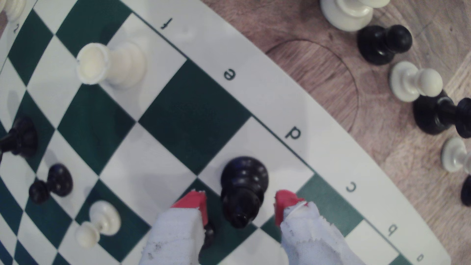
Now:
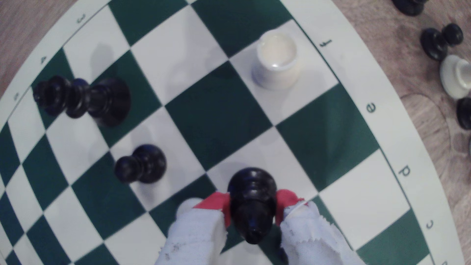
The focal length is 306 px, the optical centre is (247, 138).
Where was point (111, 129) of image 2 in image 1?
[32, 158]
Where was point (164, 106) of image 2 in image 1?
[56, 129]
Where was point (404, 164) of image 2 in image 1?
[291, 125]
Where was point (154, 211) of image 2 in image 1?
[78, 217]
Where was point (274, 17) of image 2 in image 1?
[116, 18]
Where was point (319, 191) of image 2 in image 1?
[196, 173]
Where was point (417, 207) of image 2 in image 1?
[324, 171]
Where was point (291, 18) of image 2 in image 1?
[131, 12]
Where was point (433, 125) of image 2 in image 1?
[323, 71]
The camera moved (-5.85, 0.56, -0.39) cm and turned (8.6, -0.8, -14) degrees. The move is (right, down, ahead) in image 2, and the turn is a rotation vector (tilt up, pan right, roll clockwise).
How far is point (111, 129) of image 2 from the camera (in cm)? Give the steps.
Same point in image 1: (32, 158)
Lens distortion: too large to triangulate
Estimated depth ≈ 13.9 cm
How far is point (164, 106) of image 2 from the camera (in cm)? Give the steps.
Same point in image 1: (56, 129)
Lens distortion: too large to triangulate
Estimated depth ≈ 13.7 cm
